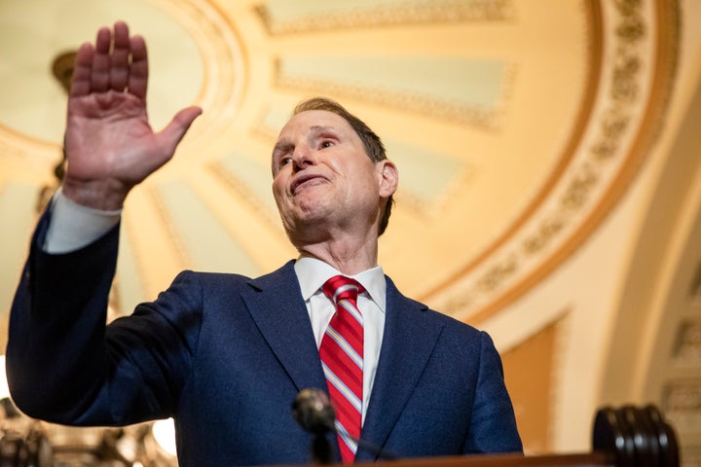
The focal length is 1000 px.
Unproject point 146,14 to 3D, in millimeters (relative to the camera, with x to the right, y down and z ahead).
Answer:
(-1235, -1330, 6039)

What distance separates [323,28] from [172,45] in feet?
3.15

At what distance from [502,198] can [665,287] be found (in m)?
1.21

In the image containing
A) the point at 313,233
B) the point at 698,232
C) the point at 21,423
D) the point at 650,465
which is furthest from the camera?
the point at 698,232

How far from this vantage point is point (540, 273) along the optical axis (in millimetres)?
6875

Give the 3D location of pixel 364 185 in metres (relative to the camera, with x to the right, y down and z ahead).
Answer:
(0.03, -0.10, 2.07)

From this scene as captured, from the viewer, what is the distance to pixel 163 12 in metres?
6.05

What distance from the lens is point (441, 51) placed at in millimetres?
6191

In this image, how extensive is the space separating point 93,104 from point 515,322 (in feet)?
19.0

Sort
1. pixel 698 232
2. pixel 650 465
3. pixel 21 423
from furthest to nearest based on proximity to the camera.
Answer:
1. pixel 698 232
2. pixel 21 423
3. pixel 650 465

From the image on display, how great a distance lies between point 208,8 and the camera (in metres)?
6.04

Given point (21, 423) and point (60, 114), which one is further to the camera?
point (60, 114)

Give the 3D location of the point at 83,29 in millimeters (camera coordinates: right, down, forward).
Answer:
(-1645, -1255, 6137)

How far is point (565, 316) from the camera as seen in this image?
689cm

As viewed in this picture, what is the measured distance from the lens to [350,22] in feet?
20.0

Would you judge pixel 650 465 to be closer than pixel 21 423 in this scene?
Yes

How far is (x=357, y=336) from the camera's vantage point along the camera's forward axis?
1.76m

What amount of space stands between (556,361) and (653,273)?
93 centimetres

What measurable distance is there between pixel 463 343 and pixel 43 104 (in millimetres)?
5259

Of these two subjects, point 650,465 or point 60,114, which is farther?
point 60,114

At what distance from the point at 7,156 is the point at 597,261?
415 cm

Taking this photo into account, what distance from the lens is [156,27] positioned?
6.16 metres

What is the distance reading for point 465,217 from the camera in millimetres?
6949
